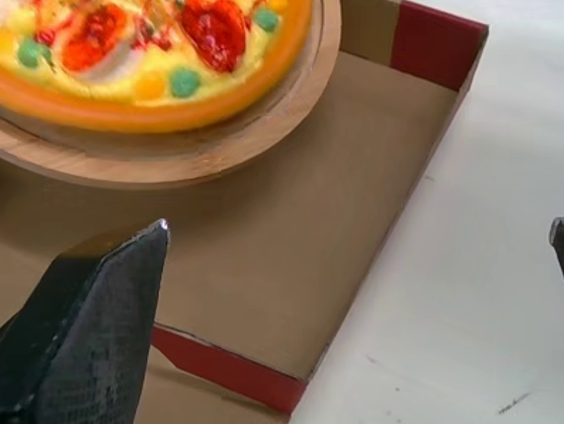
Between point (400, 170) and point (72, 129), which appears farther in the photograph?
point (400, 170)

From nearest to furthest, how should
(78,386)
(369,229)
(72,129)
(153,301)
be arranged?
(78,386)
(153,301)
(72,129)
(369,229)

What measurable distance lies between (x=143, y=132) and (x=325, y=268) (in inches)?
3.77

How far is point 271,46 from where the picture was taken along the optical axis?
0.755 ft

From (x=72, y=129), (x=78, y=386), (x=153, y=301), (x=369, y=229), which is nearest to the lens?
(x=78, y=386)

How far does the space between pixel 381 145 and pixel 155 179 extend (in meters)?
0.129

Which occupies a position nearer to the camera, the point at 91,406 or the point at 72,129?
the point at 91,406

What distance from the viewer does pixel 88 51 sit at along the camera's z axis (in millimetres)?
204

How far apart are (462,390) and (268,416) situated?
0.078 metres

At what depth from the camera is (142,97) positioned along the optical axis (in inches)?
8.16

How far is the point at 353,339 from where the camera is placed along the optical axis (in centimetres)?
23.2

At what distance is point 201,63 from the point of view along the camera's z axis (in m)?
0.217

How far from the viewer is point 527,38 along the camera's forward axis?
1.167 feet

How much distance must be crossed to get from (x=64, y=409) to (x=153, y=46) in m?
0.173

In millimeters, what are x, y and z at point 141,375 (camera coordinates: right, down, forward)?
(-22, 25, 89)

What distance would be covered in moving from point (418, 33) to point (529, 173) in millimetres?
98

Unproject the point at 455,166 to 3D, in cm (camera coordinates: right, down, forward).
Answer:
(9.1, -2.4, 28.6)

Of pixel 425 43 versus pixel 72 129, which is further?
pixel 425 43

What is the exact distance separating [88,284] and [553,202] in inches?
10.18

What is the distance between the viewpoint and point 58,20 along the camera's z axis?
204mm

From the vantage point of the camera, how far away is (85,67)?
0.663 feet

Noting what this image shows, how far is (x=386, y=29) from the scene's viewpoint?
0.314 metres

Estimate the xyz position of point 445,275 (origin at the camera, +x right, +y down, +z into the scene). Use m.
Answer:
(0.074, 0.028, 0.248)
